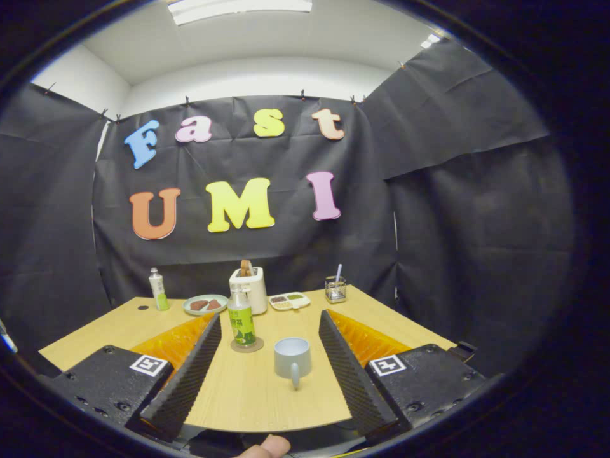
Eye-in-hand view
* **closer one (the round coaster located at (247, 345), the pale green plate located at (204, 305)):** The round coaster.
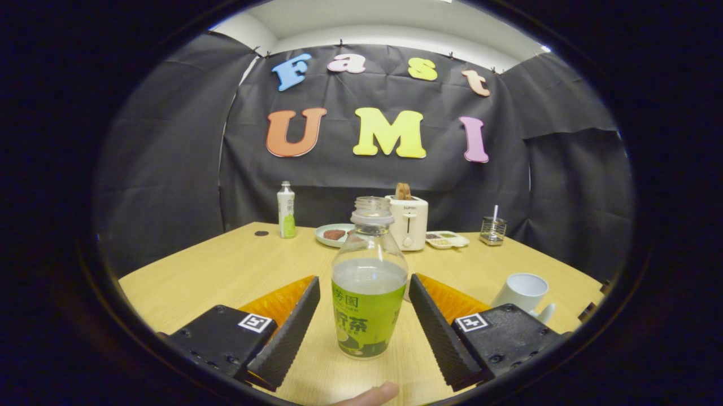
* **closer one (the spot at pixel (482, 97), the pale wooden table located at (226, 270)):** The pale wooden table located at (226, 270).
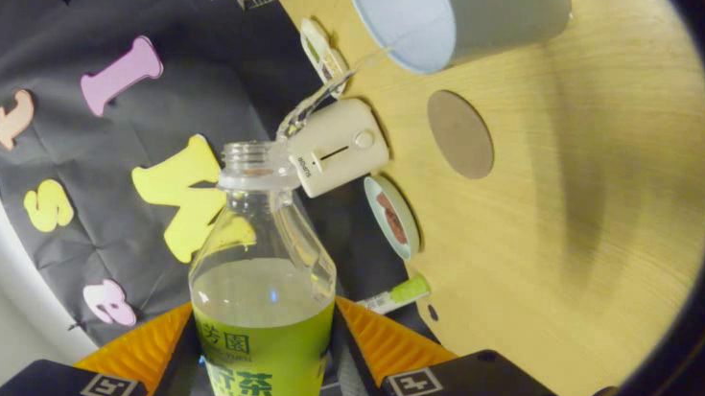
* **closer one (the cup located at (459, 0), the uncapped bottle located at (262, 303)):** The cup.
